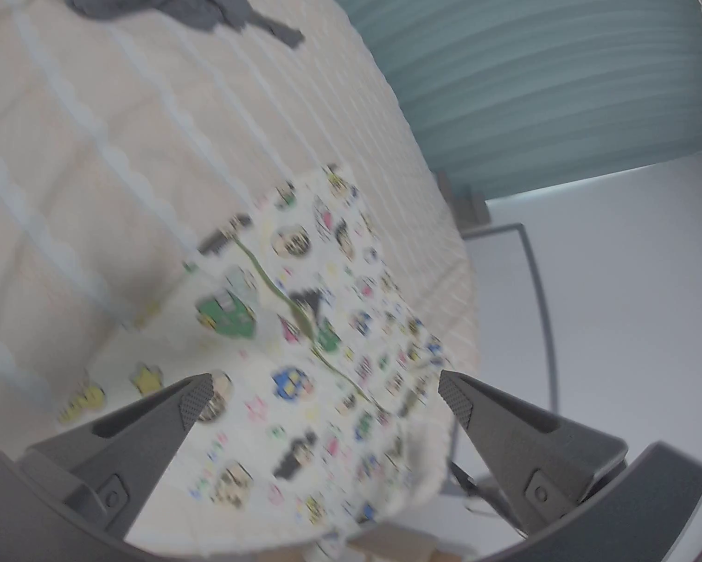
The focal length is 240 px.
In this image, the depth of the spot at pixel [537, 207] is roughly 53.9in.
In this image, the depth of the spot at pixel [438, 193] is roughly 48.3in.
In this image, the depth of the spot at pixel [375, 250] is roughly 17.3in.
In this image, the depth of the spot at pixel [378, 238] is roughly 18.5in.
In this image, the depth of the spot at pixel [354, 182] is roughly 16.1in.
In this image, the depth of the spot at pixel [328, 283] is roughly 12.4in.
